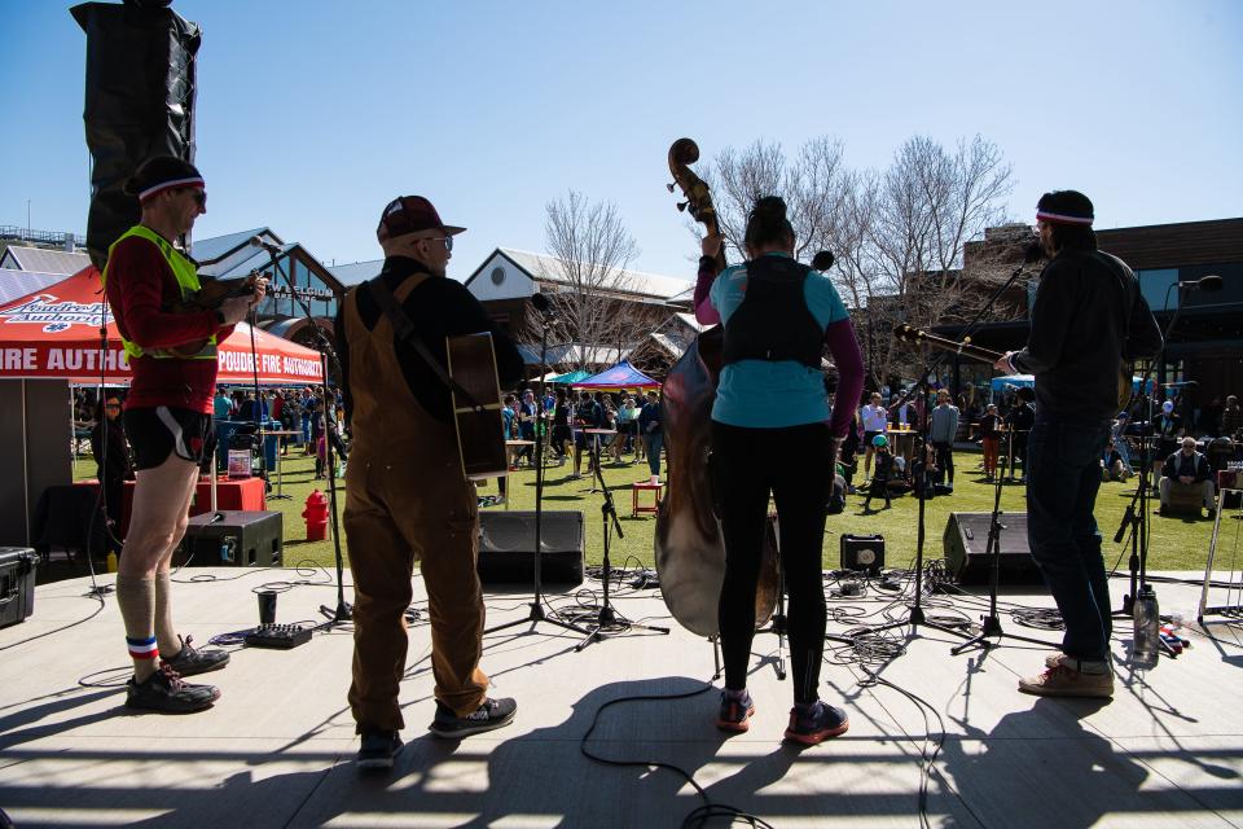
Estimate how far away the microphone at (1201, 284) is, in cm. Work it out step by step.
Opposite edges: (1179, 283), (1223, 283)
Real span across the line of sight ~ 26.6 cm
Apparent span = 1223 - 1179 = 44 px
Focal length ~ 830 px
Distance = focal length * real span / apparent span = 830 * 26.6 / 44 = 501.8 cm
